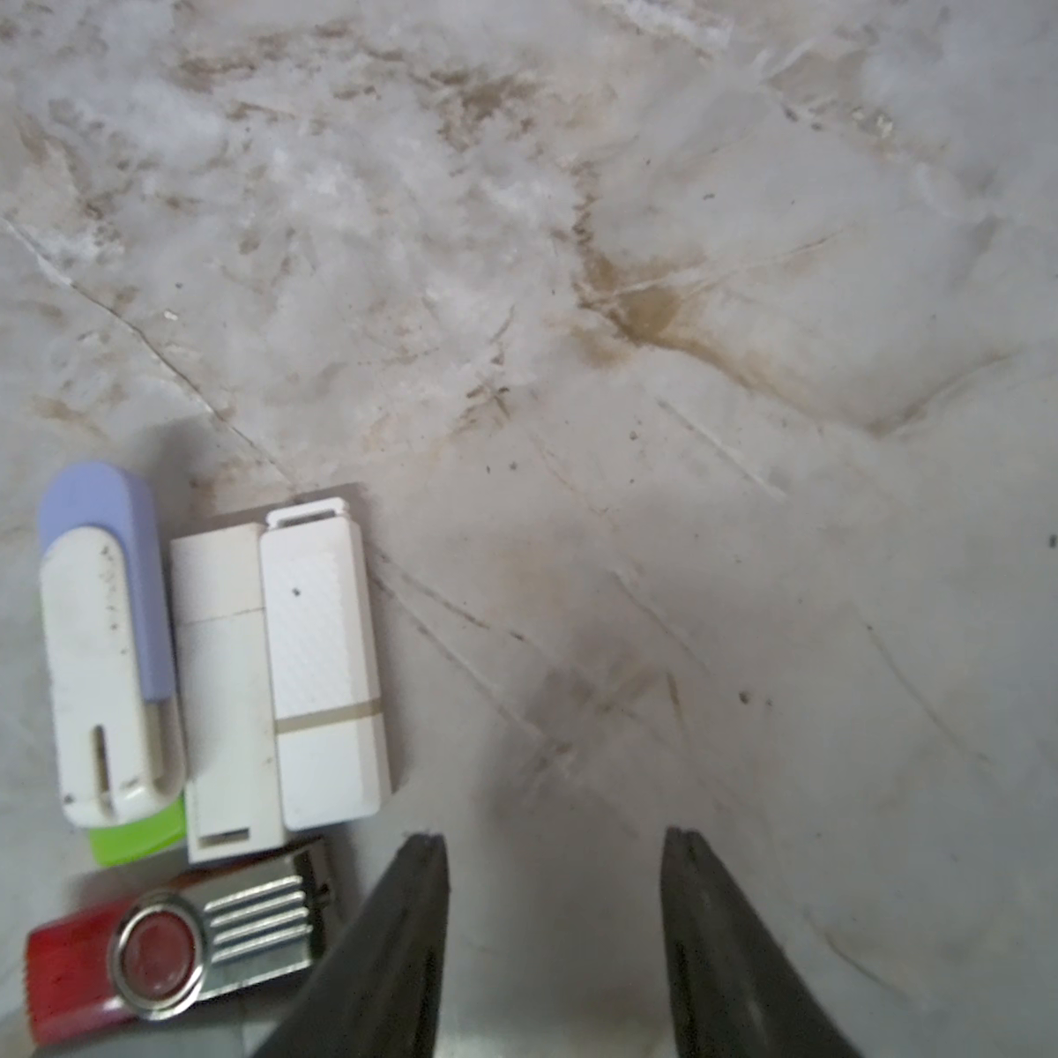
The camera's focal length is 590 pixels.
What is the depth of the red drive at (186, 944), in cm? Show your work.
True span ≈ 5.4 cm
Edge pixels: (27, 997), (331, 897)
Span in pixels = √((331 − 27)² + (997 − 897)²) = 320 px
Depth = focal length × true span ÷ span in pixels = 590 × 5.4 ÷ 320 = 10.0 cm
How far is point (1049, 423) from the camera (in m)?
0.116
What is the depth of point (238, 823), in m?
0.107
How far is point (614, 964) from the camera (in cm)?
10.7
